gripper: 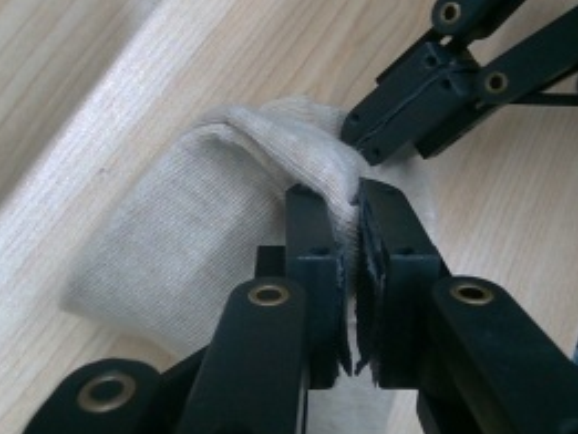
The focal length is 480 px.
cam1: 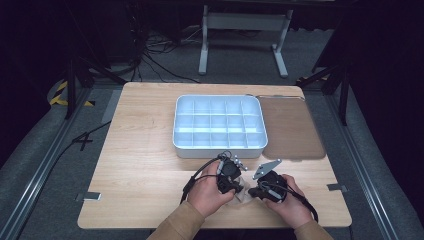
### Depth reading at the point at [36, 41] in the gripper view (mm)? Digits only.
144

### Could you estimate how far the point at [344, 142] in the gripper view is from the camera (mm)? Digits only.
129

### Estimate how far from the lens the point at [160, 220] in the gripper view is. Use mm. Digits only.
109

